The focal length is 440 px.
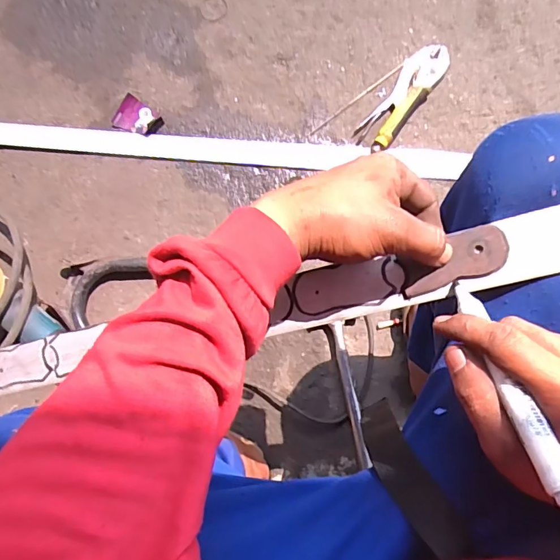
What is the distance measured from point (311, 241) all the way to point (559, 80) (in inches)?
27.88

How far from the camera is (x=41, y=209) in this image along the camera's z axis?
2.374 feet

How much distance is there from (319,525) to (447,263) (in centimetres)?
20.3

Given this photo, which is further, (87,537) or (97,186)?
(97,186)

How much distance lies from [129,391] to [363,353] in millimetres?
531

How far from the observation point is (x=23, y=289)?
2.121ft

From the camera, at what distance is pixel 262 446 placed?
0.69 m

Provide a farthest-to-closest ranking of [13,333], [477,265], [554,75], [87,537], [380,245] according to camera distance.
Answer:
[554,75] → [13,333] → [477,265] → [380,245] → [87,537]

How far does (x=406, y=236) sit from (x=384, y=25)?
0.64m

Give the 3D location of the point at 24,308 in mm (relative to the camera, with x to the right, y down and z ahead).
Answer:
(-371, 41, 644)

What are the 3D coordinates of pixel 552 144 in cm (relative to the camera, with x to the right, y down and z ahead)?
(16.4, -8.2, 26.8)

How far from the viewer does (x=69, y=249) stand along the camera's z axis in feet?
2.37

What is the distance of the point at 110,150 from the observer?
0.72 m

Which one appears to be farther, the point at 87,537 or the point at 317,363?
the point at 317,363

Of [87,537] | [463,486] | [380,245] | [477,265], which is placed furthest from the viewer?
[463,486]

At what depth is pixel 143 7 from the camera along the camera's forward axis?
738 millimetres

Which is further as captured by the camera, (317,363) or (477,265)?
(317,363)

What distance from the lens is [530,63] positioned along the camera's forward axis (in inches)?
28.48

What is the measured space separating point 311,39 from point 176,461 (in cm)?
71.6

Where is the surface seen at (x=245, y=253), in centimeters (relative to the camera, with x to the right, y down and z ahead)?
(-1.8, -1.4, 23.0)

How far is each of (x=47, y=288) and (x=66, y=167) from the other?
198mm

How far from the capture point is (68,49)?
0.73 m

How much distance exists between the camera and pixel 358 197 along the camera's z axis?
24.8 cm
